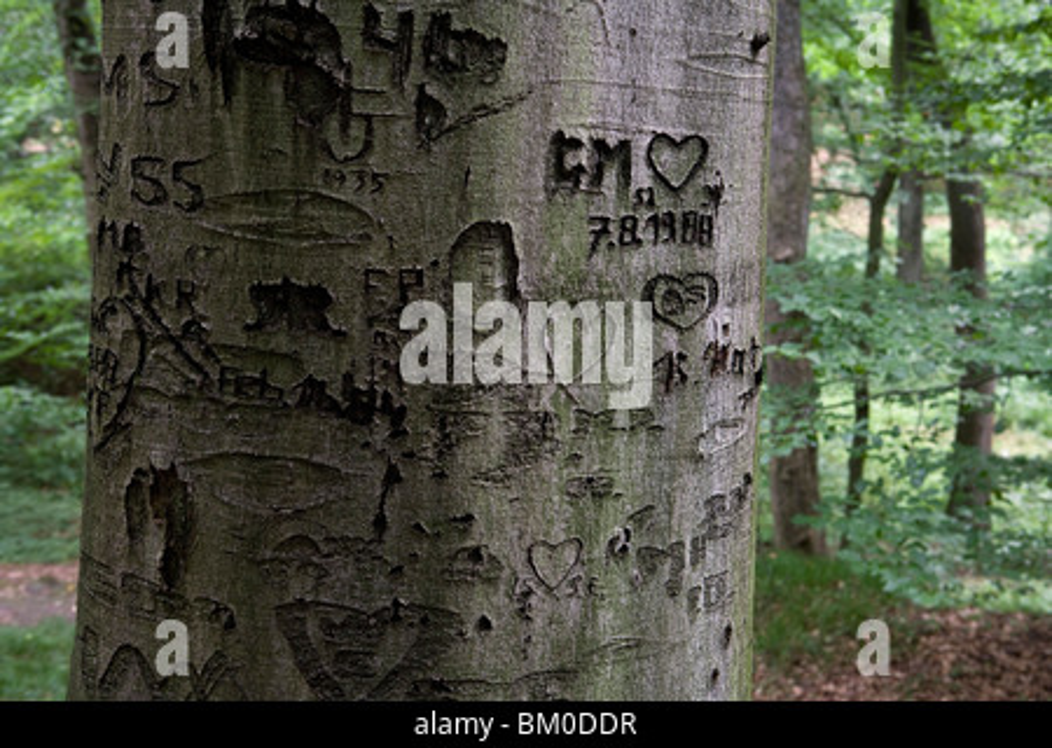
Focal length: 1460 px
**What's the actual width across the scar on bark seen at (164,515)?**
0.06 meters.

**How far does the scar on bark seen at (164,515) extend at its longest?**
0.11 meters.

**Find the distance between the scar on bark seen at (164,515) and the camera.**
1.34 meters.

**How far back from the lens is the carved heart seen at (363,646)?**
1.32 meters.

